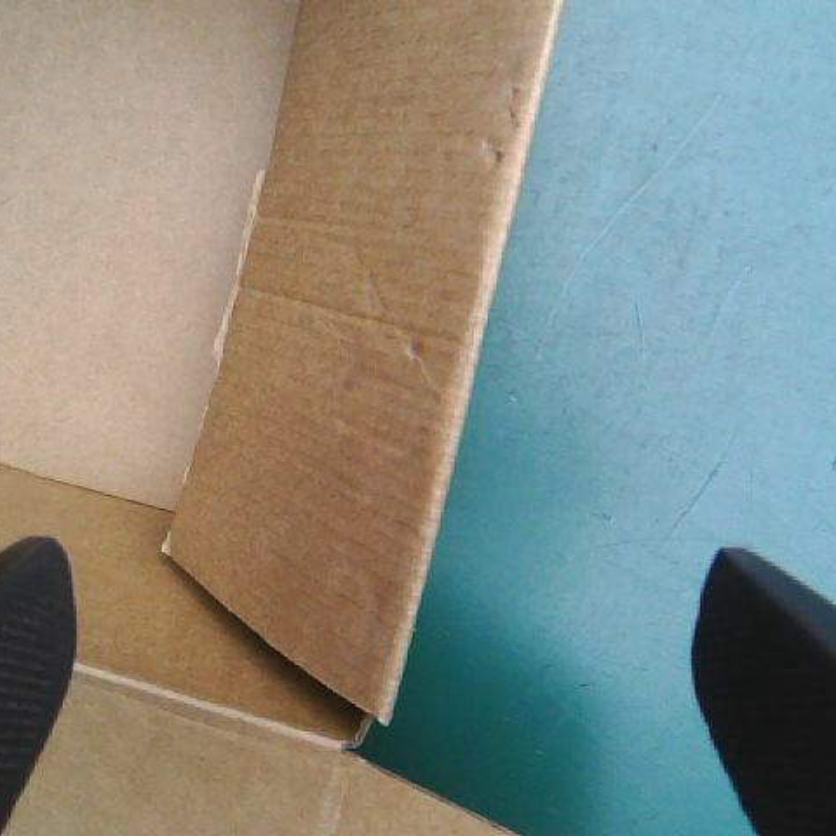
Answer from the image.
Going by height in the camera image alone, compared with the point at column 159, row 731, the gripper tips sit higher.
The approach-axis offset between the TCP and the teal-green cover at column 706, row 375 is 15.9 centimetres.
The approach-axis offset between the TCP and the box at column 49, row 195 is 20.0 centimetres.
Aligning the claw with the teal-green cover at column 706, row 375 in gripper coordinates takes 10.5 centimetres right and 2.5 centimetres down.
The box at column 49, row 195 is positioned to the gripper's left.
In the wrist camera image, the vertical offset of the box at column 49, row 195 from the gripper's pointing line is 2.6 centimetres up.
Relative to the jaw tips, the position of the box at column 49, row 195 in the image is higher.
